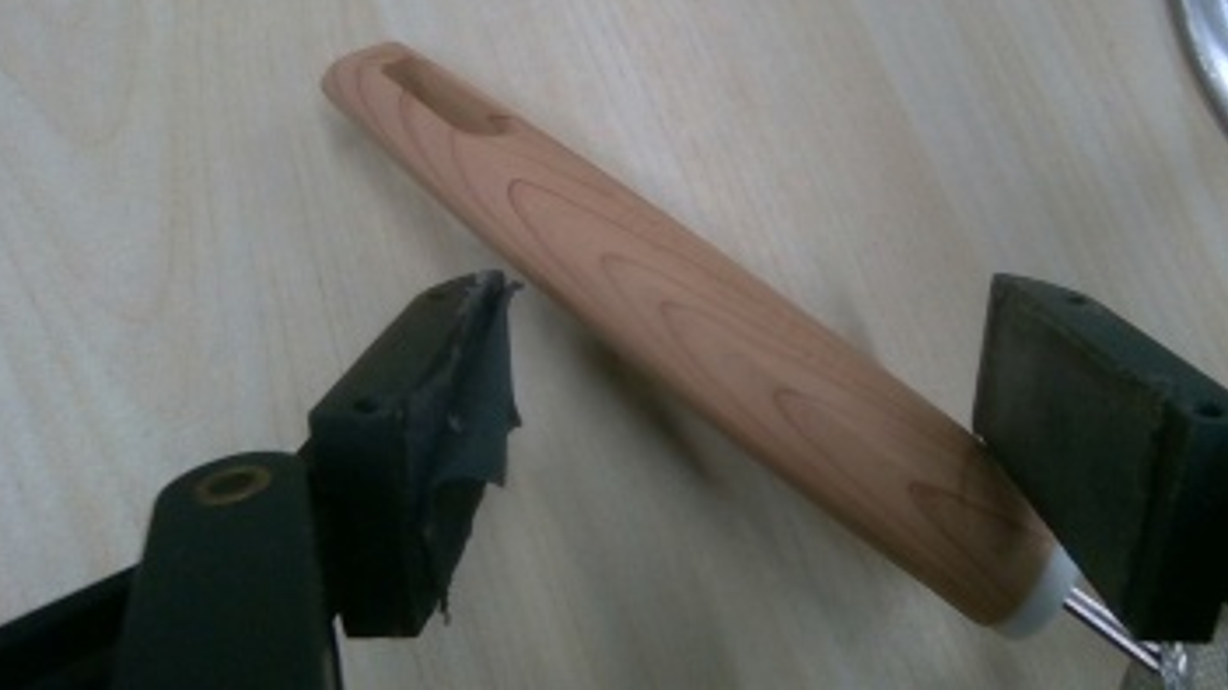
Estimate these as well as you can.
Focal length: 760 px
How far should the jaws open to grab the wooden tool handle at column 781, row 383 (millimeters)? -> My estimate is 17 millimeters.
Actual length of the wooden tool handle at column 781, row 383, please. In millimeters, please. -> Roughly 113 millimeters.
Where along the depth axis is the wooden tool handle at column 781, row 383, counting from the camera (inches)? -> 3.7 inches.
